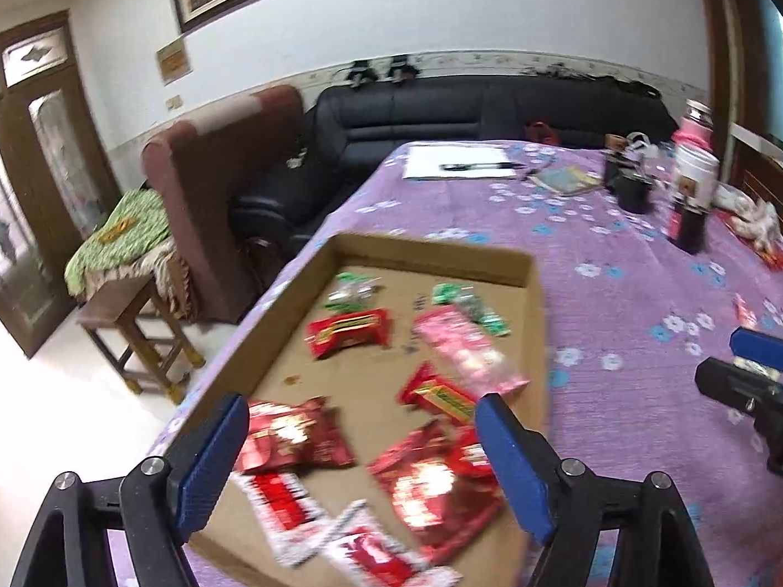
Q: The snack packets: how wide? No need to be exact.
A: Something like 27 mm.
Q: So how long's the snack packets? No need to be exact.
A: Around 70 mm long.
